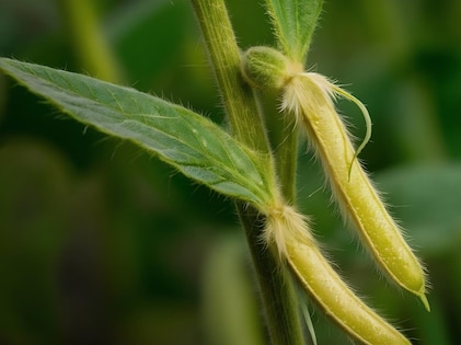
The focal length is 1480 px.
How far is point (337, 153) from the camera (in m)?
0.24
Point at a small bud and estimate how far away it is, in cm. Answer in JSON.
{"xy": [267, 68], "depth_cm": 24.7}
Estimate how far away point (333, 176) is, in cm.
24.4
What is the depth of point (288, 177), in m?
0.26
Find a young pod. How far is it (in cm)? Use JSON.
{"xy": [340, 161], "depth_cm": 24.4}
